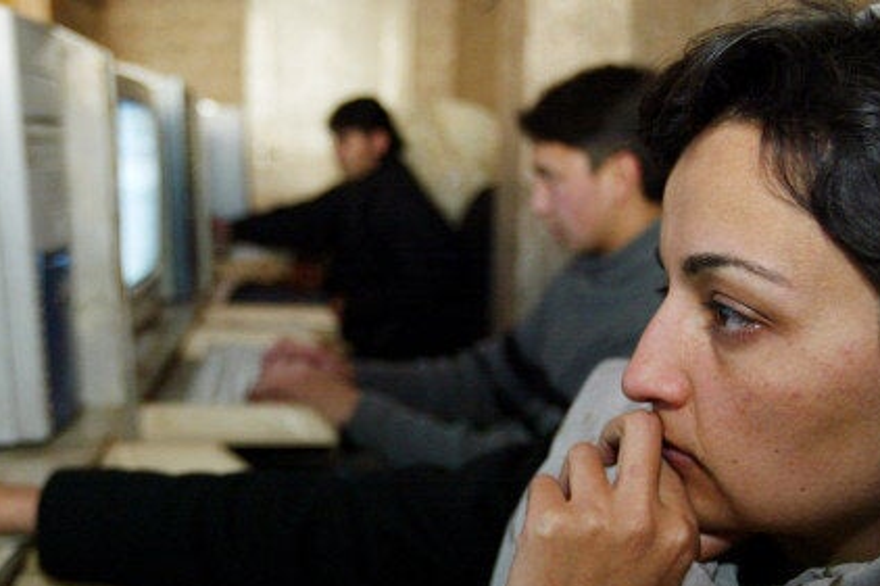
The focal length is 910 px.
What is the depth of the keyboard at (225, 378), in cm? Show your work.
Endpoints: (184, 398), (265, 347)
Physical size ≈ 16.3 cm
Apparent size = √((265 − 184)² + (398 − 347)²) = 96 px
Distance from the camera = focal length × physical size / apparent size = 910 × 16.3 / 96 = 154.5 cm
